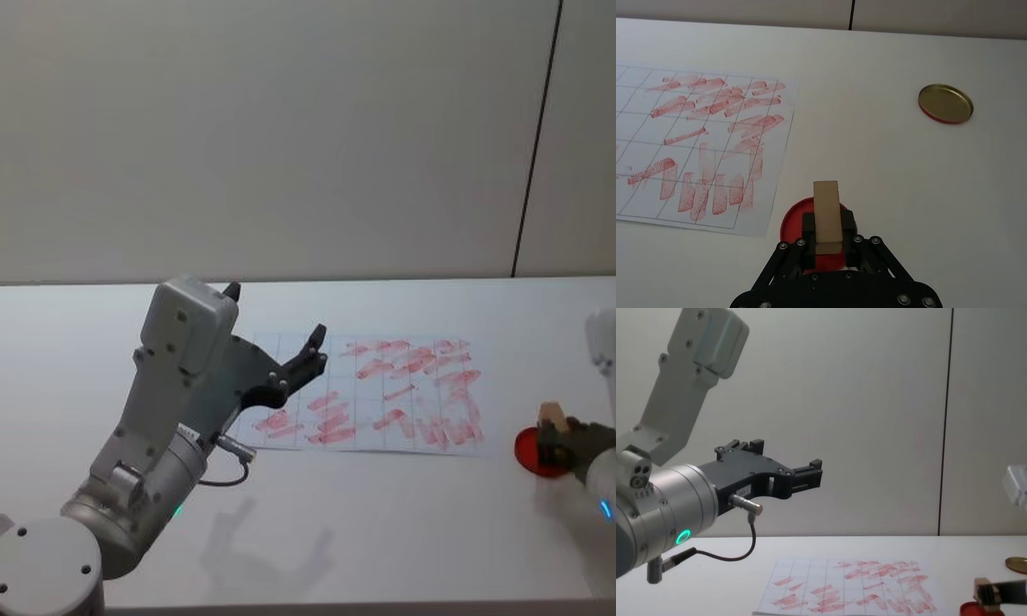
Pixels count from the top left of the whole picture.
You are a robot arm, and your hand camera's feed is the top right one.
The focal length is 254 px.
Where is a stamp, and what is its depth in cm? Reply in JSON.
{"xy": [826, 214], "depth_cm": 16.5}
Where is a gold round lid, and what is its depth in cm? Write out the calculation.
Position in the image: (944, 104)
Endpoints: (918, 94), (972, 114)
Size in pixels = √((972 − 918)² + (114 − 94)²) = 58 px
Real size ≈ 6.6 cm
Distance from the camera = focal length × real size / size in pixels = 254 × 6.6 / 58 = 28.9 cm
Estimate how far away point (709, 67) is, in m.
0.328
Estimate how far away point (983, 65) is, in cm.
35.8
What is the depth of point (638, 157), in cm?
25.0
